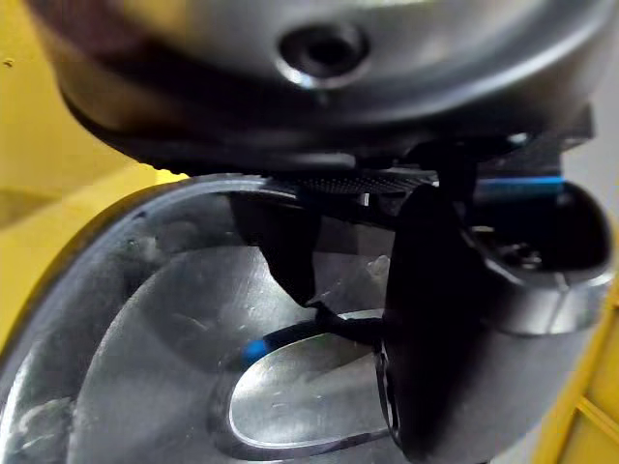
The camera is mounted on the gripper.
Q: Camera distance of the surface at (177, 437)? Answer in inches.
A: Around 4.1 inches.
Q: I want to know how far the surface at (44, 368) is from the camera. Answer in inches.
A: Around 2.6 inches.
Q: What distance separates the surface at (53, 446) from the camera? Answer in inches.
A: Around 2.9 inches.
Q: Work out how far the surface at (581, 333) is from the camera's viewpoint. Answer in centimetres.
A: Around 4.6 centimetres.
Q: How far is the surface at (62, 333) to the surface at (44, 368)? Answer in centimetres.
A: Around 0.9 centimetres.
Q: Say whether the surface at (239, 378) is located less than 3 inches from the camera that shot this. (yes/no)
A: No.
